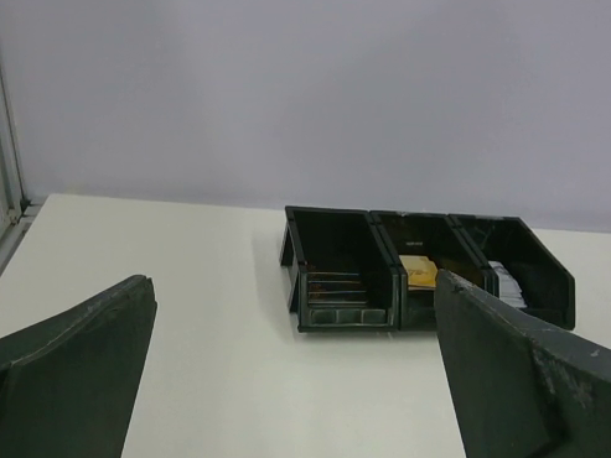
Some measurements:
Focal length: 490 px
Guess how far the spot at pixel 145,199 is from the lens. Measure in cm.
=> 77.1 centimeters
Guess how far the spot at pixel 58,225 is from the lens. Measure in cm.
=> 67.4 centimeters
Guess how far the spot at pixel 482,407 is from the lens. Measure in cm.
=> 11.1 centimeters
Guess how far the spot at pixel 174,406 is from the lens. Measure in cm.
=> 47.3 centimeters
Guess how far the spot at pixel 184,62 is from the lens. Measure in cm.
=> 66.1 centimeters
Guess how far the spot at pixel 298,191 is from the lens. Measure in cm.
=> 80.1 centimeters
